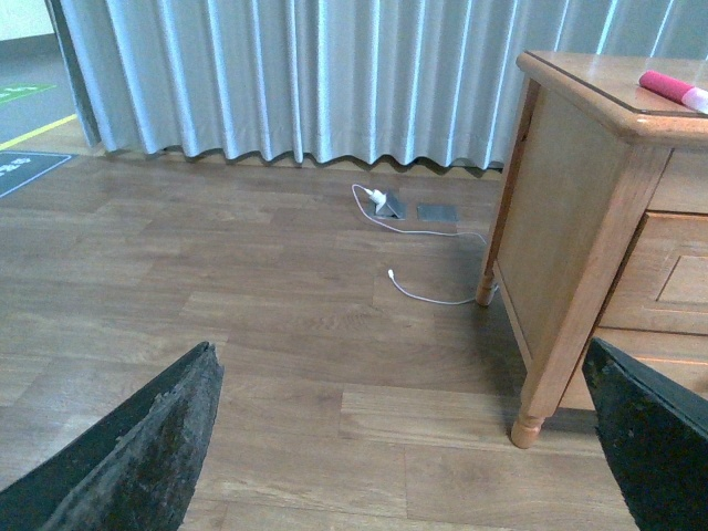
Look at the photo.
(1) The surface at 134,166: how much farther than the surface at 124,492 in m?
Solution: 1.564 metres.
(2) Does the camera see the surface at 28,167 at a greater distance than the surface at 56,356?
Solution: Yes.
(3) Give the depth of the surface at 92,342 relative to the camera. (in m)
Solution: 0.875 metres.
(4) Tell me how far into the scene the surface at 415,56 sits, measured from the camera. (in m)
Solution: 1.463 metres.
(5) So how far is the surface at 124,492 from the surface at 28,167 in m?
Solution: 1.946 metres.
